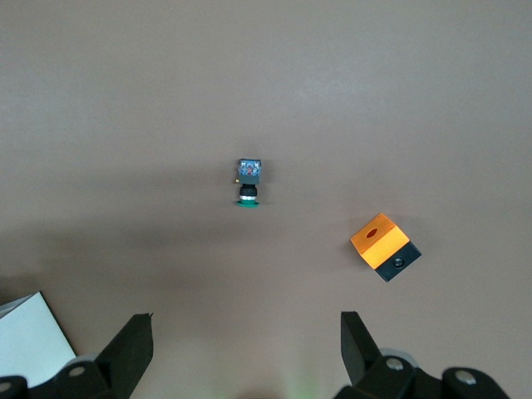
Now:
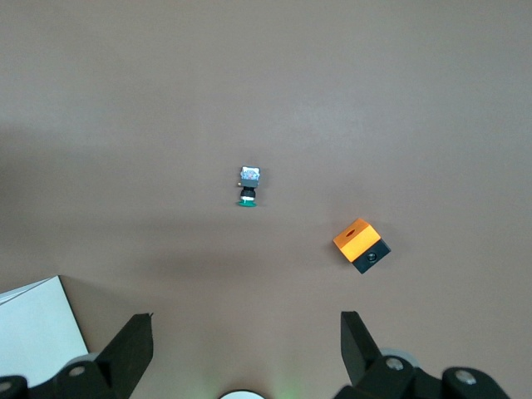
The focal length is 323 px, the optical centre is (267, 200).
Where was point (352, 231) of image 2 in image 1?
[374, 231]
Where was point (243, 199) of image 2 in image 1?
[242, 198]
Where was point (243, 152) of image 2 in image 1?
[240, 141]
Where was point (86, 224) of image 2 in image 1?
[64, 234]
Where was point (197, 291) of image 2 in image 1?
[197, 301]
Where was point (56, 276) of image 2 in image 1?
[37, 292]
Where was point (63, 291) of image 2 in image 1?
[47, 307]
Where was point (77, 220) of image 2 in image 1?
[53, 230]
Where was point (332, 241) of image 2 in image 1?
[349, 240]
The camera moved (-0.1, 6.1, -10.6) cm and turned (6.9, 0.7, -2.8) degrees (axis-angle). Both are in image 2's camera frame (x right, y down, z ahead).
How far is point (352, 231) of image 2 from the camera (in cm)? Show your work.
Match in image 1: (374, 231)
Lens distortion: small
Without the rotation = (374, 231) rotated by (-6.9, -0.7, 2.8) degrees = (369, 276)
Parallax in y = 276 - 231 = 45 px
Pixels from centre = 276 - 200 = 76 px
Depth = (focal length × move down - pixels from centre × move ahead) / parallax = (323 × 6.1 - 76 × (-10.6)) / 45 = (1970.3 - (-805.6)) / 45 = 2775.9 / 45 = 61.7 cm
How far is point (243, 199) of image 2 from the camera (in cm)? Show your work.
Match in image 1: (242, 198)
Lens distortion: small
Without the rotation = (242, 198) rotated by (-6.9, -0.7, 2.8) degrees = (237, 236)
Parallax in y = 236 - 199 = 37 px
Pixels from centre = 236 - 200 = 36 px
Depth = (focal length × move down - pixels from centre × move ahead) / parallax = (323 × 6.1 - 36 × (-10.6)) / 37 = (1970.3 - (-381.6)) / 37 = 2351.9 / 37 = 63.6 cm
